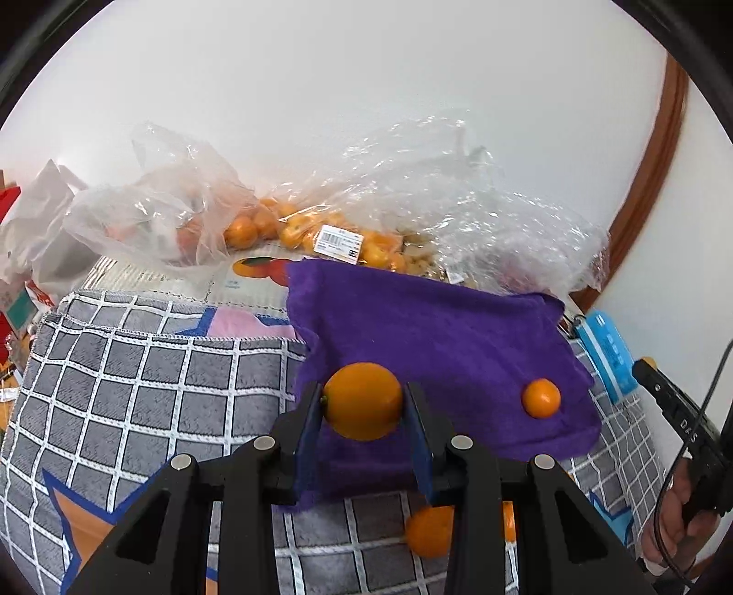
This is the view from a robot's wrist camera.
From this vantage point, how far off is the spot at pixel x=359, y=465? around 0.149m
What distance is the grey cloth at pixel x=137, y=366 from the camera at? around 0.177m
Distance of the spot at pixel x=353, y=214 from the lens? around 0.335m
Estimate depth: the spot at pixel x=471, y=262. around 0.349m
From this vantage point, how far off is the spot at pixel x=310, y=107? around 0.289m
